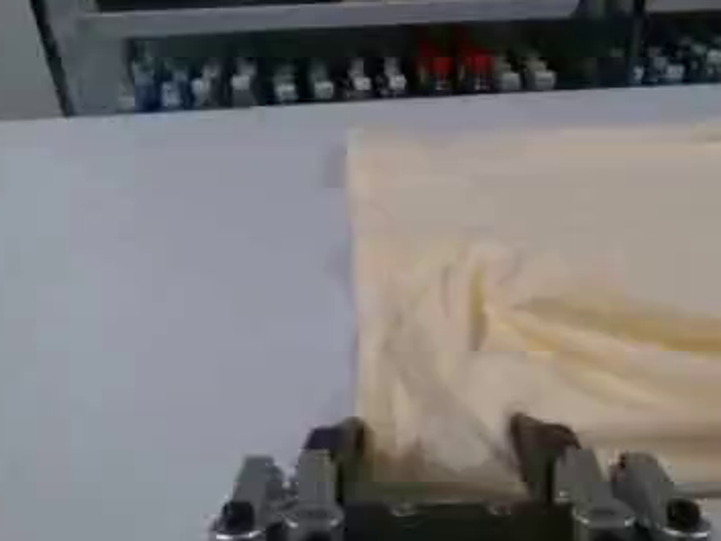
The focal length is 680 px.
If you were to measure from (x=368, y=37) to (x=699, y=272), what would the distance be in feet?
4.048

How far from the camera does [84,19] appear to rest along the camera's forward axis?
120.3 centimetres

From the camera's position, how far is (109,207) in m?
0.395

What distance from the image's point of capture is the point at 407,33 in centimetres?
140.8

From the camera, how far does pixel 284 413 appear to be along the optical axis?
24.5cm

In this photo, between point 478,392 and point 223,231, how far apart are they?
179mm

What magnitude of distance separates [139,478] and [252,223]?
17.6 centimetres

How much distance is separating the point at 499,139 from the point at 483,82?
0.902 meters

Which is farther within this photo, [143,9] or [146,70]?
[146,70]

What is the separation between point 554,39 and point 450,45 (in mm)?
213

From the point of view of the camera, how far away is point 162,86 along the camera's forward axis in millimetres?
1341

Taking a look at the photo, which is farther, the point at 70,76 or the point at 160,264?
the point at 70,76

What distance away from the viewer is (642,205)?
369 millimetres

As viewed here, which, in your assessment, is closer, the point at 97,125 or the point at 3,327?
the point at 3,327

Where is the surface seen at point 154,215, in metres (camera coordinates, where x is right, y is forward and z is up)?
(-0.114, 0.383, 0.030)

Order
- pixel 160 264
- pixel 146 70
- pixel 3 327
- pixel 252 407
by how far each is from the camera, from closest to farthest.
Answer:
pixel 252 407 → pixel 3 327 → pixel 160 264 → pixel 146 70

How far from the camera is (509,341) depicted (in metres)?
0.271

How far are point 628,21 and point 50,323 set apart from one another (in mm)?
1146

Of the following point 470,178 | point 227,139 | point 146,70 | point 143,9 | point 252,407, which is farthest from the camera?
point 146,70

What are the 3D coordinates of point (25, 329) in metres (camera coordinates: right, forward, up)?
(-0.143, 0.297, -0.026)

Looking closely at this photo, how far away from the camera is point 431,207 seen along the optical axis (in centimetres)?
37.7

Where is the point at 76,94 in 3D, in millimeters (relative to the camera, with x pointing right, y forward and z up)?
(-498, 1216, 309)

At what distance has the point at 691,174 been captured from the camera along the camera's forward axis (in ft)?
1.301
